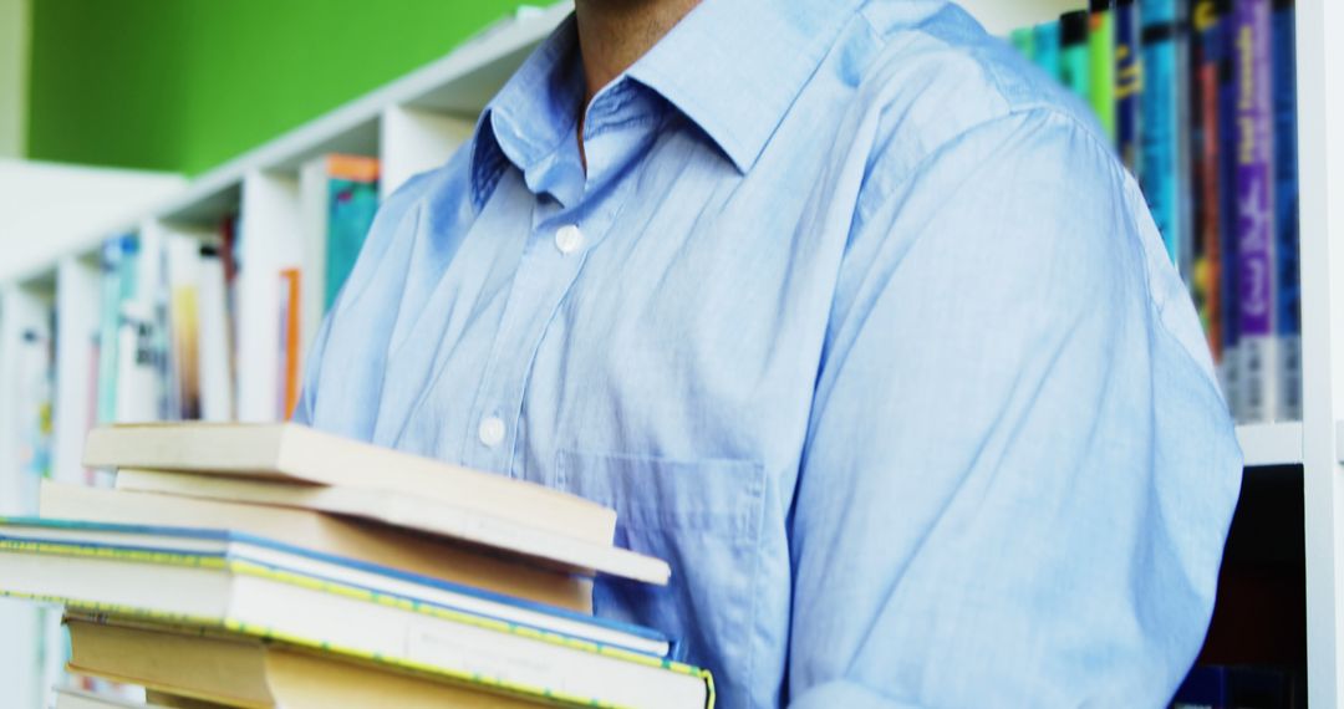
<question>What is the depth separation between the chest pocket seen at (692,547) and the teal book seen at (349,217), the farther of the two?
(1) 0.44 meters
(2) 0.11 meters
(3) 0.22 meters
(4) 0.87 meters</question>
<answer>(4)</answer>
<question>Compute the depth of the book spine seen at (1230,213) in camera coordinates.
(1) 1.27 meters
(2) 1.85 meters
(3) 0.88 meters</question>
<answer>(1)</answer>
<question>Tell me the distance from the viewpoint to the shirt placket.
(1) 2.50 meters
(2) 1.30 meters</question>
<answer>(2)</answer>
